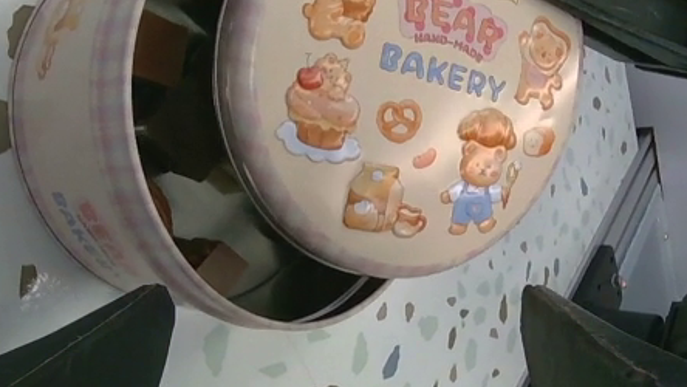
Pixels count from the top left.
Q1. whats the distance gripper tips -> the lid
Use a full sentence.
A1. The straight-line distance between the gripper tips and the lid is 7.0 cm.

